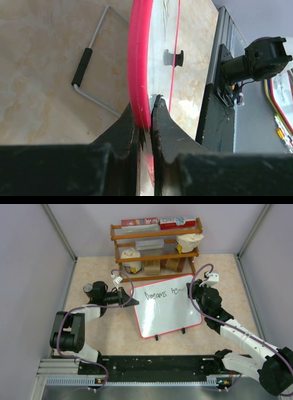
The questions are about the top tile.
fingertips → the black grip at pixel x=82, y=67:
14.5 cm
